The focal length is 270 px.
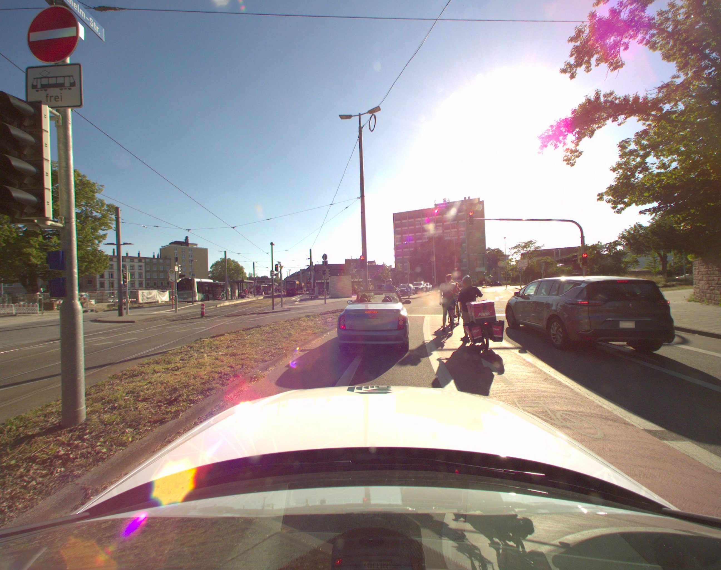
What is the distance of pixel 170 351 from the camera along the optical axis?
627 centimetres

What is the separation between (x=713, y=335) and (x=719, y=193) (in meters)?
10.6

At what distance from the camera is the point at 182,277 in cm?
2085

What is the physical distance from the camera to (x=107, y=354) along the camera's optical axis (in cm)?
697

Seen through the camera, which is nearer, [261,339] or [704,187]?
[261,339]

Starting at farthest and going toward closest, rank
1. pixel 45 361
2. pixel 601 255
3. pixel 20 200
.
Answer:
pixel 601 255 > pixel 45 361 > pixel 20 200

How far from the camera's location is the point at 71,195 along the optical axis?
284 cm

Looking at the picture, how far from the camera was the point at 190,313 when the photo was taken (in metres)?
19.9

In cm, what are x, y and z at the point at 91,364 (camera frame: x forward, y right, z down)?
(604, -613, 179)

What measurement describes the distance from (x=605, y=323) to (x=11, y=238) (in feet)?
184

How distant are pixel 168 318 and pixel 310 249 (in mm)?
24337

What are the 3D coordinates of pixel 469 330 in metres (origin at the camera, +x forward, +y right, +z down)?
(6.13, 2.36, 1.06)

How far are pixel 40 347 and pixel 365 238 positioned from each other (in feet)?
45.4

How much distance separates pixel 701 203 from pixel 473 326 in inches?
569

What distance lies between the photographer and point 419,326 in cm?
966

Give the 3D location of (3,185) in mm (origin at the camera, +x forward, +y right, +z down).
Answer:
(2653, -3563, -946)

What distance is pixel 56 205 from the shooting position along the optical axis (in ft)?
8.54

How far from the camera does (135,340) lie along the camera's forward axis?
29.6 feet

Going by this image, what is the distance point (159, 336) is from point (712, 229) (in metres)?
24.2

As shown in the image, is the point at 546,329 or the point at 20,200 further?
the point at 546,329

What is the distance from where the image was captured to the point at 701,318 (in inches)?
365

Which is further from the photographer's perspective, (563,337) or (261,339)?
(261,339)

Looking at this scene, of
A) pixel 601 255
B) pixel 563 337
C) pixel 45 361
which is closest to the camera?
pixel 563 337
